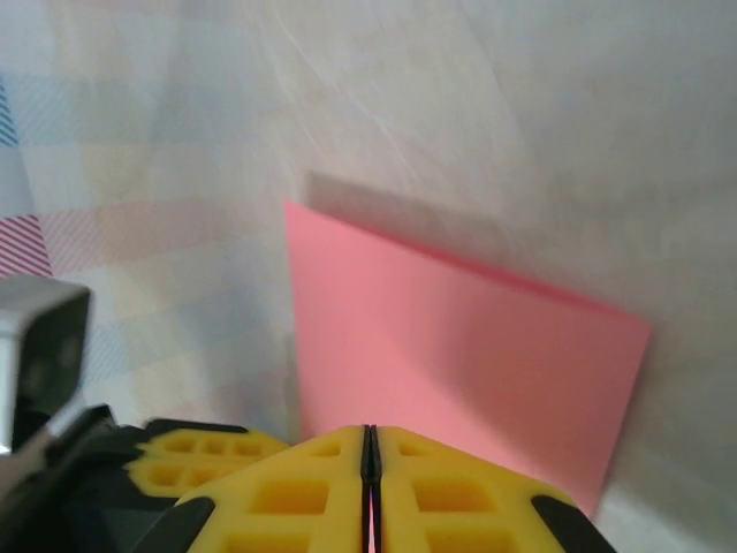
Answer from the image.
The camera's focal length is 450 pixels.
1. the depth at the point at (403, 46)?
9.5 cm
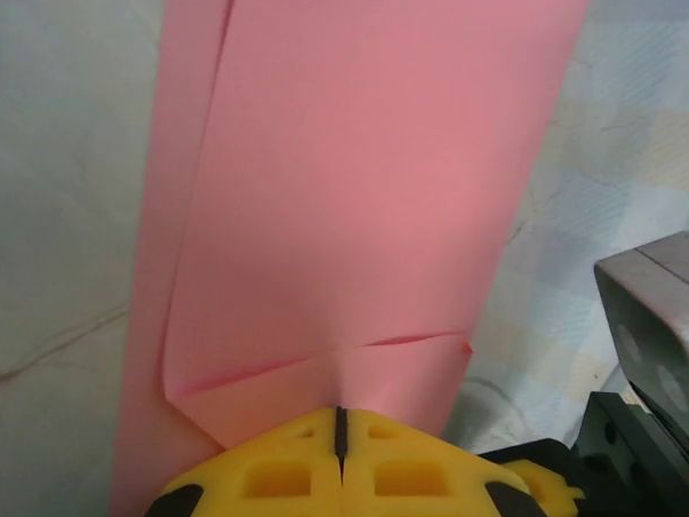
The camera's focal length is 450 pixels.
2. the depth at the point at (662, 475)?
11.9 cm
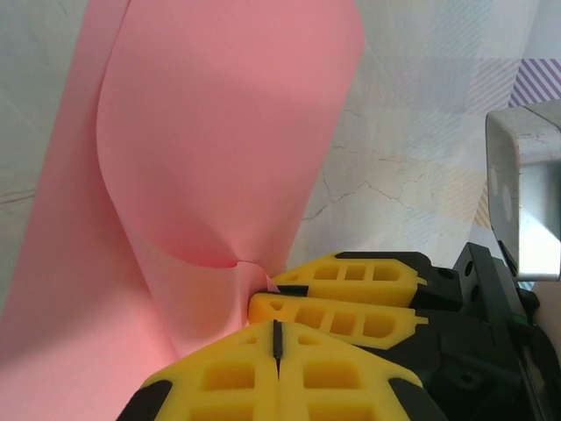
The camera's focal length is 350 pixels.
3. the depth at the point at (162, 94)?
8.8 cm
